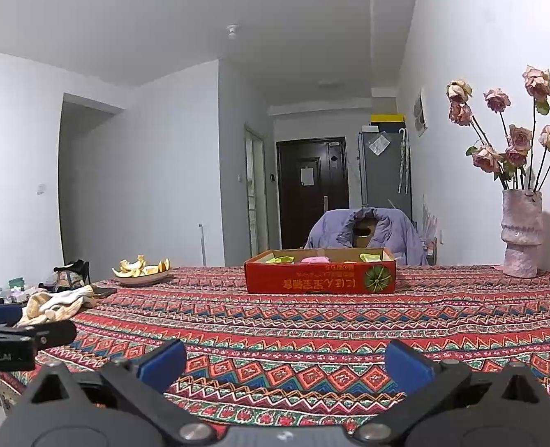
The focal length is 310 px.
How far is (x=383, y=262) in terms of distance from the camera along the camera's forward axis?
592mm

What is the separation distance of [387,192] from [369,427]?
338.9 centimetres

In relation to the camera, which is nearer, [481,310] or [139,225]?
[481,310]

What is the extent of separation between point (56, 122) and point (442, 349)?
3.47 m

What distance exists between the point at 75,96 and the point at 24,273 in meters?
1.95

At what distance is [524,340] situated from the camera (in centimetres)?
29.6

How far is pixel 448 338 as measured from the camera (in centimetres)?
34.7

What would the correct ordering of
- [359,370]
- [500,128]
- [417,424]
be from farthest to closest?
[500,128] → [359,370] → [417,424]

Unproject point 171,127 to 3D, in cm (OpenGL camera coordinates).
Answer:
(-119.3, 114.2, -329.0)

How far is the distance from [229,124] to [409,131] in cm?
200.7

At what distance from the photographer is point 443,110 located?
1656 mm

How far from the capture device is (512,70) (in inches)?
28.00

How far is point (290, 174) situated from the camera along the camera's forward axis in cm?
524.9

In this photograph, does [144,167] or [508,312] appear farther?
[144,167]

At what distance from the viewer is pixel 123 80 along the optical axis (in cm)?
318.8

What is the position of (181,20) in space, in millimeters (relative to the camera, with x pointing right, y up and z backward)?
(-859, 1902, -2270)

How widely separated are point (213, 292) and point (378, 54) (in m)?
3.19

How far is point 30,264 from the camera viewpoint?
2.14 metres

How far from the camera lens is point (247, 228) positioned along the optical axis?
396.9 cm

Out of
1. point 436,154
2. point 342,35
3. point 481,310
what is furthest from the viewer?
point 342,35

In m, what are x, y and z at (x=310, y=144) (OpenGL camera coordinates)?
(0.602, 1.361, -5.126)

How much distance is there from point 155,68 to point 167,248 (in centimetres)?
216.3

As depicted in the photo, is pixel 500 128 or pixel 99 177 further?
pixel 99 177
